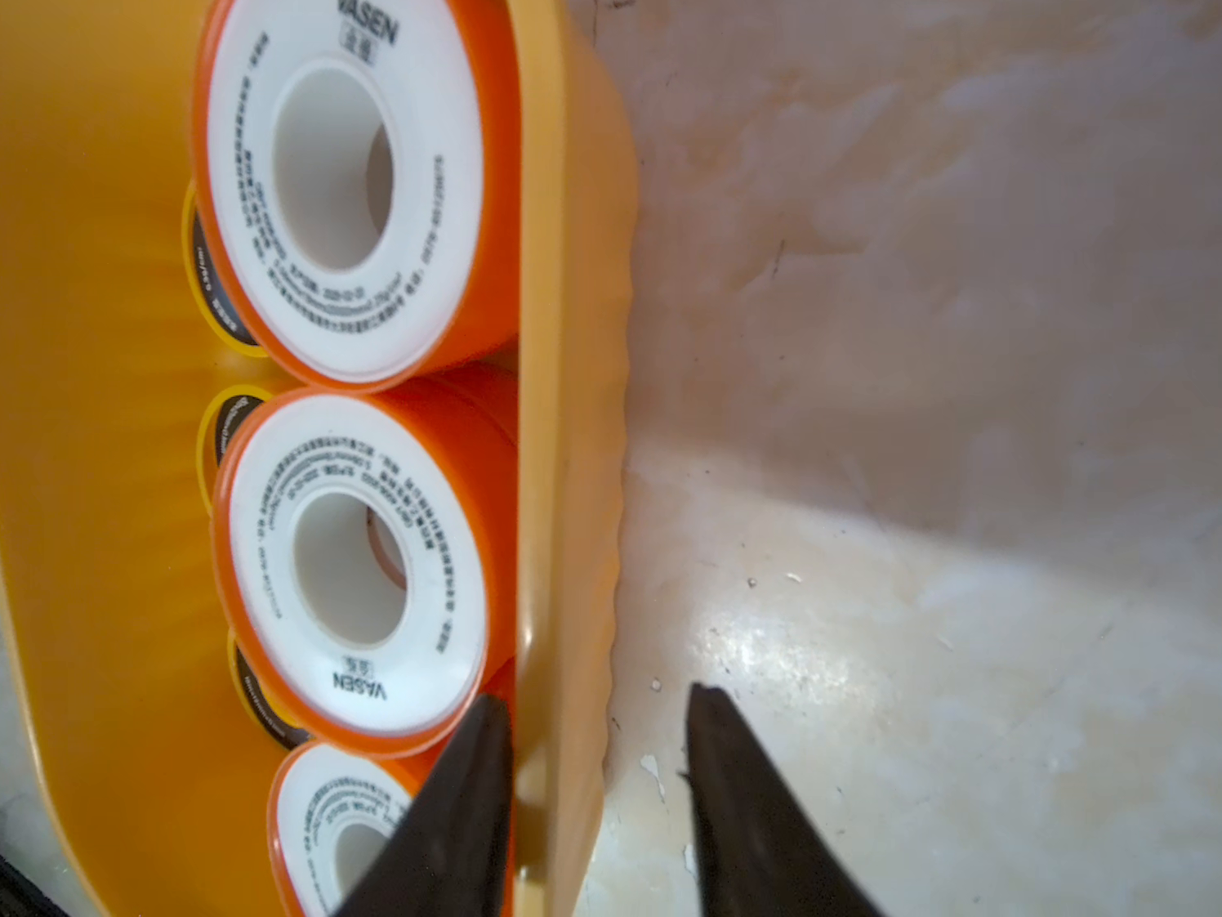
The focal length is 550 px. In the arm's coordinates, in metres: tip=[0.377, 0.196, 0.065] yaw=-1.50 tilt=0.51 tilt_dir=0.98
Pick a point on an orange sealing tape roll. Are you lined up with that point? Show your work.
Orange sealing tape roll: pixel (358, 73)
Spot straight below the gripper: (603, 728)
Error right in the image: about -0.047 m
Error up in the image: about 0.104 m
Image right, in the arm's axes = (cos(yaw), sin(yaw)) = (cos(-1.50), sin(-1.50)) = (0.071, -0.997)
Image up, in the arm's axes = (-sin(yaw), cos(yaw)) = (0.997, 0.071)
Move = error right * image right + error up * image up = -0.047 * (0.071, -0.997) + 0.104 * (0.997, 0.071) = (0.100, 0.054) m
Target = tip + move = (0.377, 0.196) + (0.100, 0.054) = (0.477, 0.250) m
Length of the move = sqrt(0.100^2 + 0.054^2) = 0.114 m
Lined up (within 0.02 m)? 0.114 >= 0.02, so no
